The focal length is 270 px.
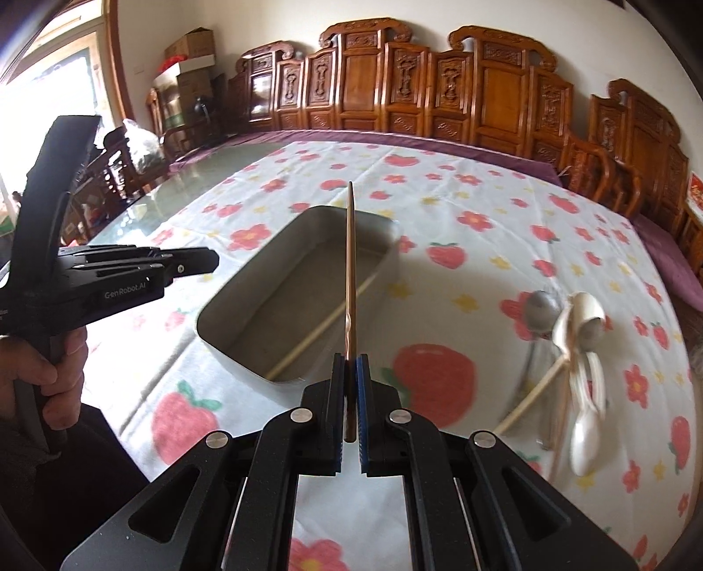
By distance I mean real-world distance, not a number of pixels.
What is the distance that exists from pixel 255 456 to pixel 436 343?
20.6 cm

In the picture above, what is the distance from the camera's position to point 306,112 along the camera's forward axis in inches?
50.63

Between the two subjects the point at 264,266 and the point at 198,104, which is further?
the point at 198,104

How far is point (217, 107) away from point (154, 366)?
1.99 metres

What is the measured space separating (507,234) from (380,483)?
0.36m

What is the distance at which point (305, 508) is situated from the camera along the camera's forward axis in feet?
0.48

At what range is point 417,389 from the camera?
20.8cm

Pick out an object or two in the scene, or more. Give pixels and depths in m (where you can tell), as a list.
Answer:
- brown chopstick (350, 263)
- worktop (462, 211): 0.390 m
- fork (577, 382)

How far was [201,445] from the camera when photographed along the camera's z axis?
0.06 meters

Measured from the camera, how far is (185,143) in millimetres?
1316

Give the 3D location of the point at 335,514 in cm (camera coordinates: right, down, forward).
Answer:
(-1.0, 15.3, 14.4)

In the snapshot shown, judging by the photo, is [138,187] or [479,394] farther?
[138,187]

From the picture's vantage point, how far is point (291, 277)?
0.31m

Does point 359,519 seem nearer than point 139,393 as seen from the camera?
Yes

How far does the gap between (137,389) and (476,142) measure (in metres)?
1.39

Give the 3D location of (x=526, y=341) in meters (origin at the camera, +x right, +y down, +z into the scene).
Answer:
(0.176, 0.045, 0.226)

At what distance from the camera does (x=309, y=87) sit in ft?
3.92

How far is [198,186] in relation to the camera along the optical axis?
1.903ft
